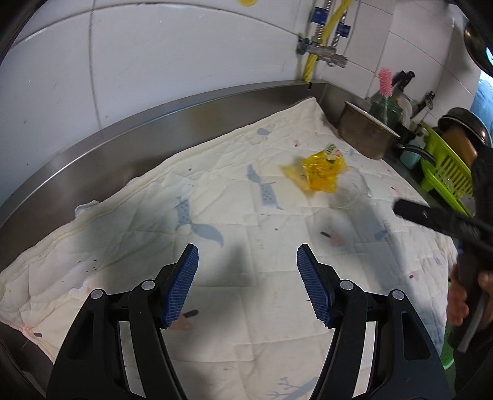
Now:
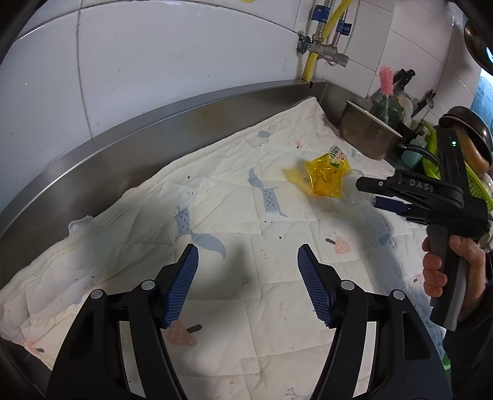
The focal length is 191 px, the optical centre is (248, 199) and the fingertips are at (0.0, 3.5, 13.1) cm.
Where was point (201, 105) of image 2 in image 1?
[203, 102]
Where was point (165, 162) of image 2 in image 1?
[167, 154]
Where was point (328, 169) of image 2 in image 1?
[324, 165]
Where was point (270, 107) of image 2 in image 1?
[269, 106]
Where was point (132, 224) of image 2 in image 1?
[135, 211]
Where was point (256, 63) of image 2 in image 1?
[255, 63]
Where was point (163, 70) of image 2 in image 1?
[168, 69]
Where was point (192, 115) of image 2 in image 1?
[193, 111]
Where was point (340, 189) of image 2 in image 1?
[336, 185]
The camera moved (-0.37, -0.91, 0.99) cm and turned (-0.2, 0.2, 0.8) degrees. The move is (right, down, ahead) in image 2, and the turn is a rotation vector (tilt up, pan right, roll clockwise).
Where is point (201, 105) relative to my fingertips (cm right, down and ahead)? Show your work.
Match in image 1: (203, 102)
Lens distortion: too large to triangulate
Depth by eye ≈ 16.6 cm
Right of the camera ≈ -4.5 cm
Down from the camera ≈ -9.2 cm
From the fingertips = (right, down, depth) - fingertips = (-4.5, -9.2, 16.6) - (0.0, 3.5, 13.1) = (-4.5, -12.7, 3.5) cm
Between the fingers? no
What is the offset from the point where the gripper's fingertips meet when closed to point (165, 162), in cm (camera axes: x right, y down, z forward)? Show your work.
Match in image 1: (167, 154)
Lens distortion: small
Without the rotation = (167, 154) rotated by (0.2, -0.2, -0.8) degrees = (166, 154)
Parallax in y = 154 - 162 = -8 px, too small to triangulate
Depth by eye ≈ 16.2 cm
Right of the camera ≈ -7.7 cm
Down from the camera ≈ -3.4 cm
From the fingertips = (right, down, depth) - fingertips = (-7.7, -3.4, 16.2) - (0.0, 3.5, 13.1) = (-7.7, -6.9, 3.1) cm
Between the fingers? no
